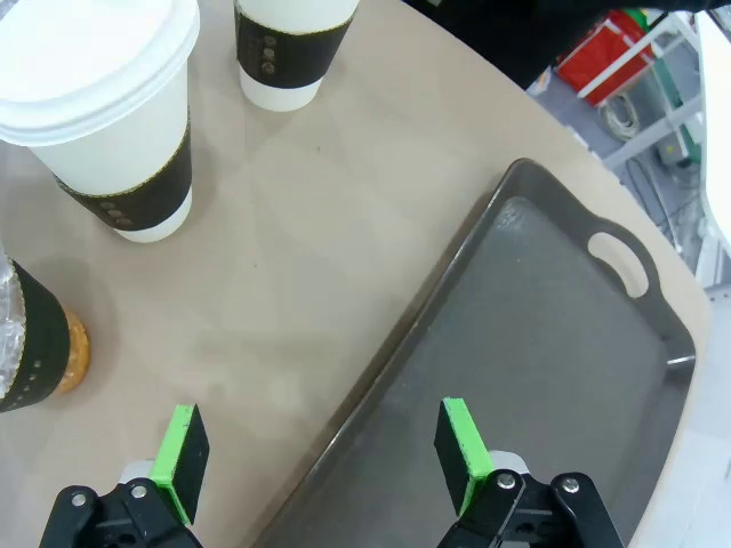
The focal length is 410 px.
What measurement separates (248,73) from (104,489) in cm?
28.7

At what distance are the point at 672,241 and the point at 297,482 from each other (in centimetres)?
232.5

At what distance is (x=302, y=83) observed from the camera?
0.834 feet

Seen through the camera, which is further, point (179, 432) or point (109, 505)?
point (179, 432)

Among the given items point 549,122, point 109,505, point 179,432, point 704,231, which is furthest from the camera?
point 704,231

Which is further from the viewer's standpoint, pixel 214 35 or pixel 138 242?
pixel 214 35

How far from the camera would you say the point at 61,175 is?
13.0cm

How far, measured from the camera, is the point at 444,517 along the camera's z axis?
25.1cm

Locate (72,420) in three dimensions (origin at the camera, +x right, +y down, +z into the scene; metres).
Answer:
(-0.183, 0.084, 0.202)

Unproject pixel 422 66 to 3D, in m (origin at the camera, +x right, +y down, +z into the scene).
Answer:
(0.050, -0.195, 0.332)

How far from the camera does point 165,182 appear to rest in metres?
0.178

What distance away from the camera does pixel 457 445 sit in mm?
109

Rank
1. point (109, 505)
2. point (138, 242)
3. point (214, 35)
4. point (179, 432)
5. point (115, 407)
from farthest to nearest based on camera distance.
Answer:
point (214, 35)
point (138, 242)
point (115, 407)
point (179, 432)
point (109, 505)

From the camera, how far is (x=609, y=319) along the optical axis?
0.330 metres

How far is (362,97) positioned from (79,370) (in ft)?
0.918

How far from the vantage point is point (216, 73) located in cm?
27.7

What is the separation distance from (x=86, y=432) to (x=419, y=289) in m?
0.242

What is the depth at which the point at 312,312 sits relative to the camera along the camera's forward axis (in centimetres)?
26.1

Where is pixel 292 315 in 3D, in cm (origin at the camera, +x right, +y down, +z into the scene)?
(-4.6, 1.9, 25.7)

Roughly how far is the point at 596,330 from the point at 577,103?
2.019 m

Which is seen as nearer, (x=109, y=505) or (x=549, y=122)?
(x=109, y=505)

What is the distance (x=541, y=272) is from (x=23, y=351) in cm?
34.1

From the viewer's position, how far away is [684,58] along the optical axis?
6.866 feet
